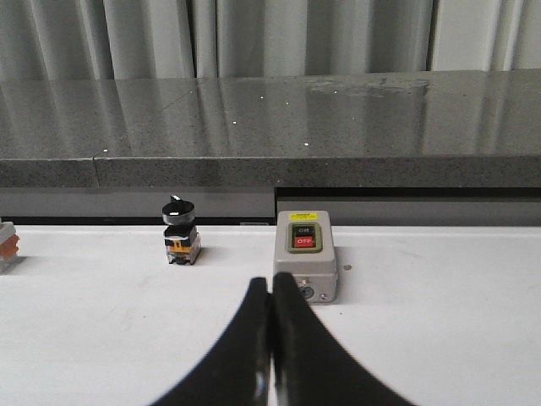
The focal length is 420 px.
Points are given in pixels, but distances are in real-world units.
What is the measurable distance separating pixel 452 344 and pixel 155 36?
3.225 ft

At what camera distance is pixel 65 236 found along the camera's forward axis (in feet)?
1.76

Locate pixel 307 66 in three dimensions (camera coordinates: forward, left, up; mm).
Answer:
(1077, -102, 327)

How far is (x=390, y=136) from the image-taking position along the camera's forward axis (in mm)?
555

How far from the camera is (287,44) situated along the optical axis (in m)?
1.07

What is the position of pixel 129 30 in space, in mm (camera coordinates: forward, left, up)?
(1070, 352, 416)

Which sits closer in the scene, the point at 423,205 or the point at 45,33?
the point at 423,205

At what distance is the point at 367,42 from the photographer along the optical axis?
103.0 cm

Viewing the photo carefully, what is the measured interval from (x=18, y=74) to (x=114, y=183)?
0.87 meters

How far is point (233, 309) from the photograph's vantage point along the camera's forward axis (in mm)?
398

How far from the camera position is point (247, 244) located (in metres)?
0.50

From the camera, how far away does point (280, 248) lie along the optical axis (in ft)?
1.31

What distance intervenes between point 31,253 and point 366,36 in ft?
2.84

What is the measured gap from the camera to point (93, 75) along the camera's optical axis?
1.13 metres

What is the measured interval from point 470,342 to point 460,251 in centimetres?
14.2

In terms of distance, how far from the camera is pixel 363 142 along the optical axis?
537mm

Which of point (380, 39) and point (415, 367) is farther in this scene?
point (380, 39)

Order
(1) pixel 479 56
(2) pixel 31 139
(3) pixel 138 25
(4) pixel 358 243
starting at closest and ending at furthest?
(4) pixel 358 243 → (2) pixel 31 139 → (1) pixel 479 56 → (3) pixel 138 25

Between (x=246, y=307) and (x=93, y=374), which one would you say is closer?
(x=246, y=307)

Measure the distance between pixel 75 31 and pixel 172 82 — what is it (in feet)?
1.05

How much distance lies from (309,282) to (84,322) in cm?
21.1

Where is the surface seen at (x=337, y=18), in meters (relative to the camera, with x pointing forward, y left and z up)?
(1.066, -0.178, 0.445)

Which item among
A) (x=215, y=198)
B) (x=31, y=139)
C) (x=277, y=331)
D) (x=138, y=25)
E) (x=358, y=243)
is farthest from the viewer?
(x=138, y=25)
